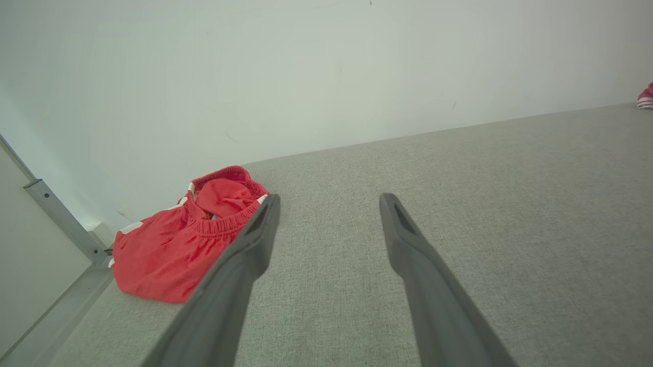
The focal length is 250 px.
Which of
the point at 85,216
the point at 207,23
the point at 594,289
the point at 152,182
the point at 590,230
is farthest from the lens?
the point at 85,216

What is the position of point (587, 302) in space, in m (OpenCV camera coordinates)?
(0.194, 0.080, 0.172)

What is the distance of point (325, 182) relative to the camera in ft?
1.192

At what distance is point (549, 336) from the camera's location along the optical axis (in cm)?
16.3

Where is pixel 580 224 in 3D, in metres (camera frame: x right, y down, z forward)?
(0.237, 0.027, 0.219)

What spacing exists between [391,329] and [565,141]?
1.217ft

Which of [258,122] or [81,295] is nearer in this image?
[258,122]

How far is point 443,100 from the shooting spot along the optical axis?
0.599 m

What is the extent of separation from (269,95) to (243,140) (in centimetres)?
14.3

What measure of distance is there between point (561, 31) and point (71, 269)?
4.864 feet

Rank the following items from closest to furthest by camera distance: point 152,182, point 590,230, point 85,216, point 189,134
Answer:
point 590,230 < point 189,134 < point 152,182 < point 85,216

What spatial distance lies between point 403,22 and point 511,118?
0.364 meters

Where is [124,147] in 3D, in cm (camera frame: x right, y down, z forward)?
(-57.3, -13.7, 68.5)

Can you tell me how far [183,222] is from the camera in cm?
34.1

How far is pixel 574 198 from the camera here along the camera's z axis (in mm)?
243

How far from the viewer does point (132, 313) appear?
0.823ft

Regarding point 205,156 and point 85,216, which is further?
point 85,216

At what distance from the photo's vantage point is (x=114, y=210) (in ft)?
2.615

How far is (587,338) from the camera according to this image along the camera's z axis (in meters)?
0.156

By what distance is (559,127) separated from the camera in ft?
1.242

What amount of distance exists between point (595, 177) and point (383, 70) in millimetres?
444

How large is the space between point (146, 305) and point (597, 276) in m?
0.416

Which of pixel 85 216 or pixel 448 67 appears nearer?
pixel 448 67
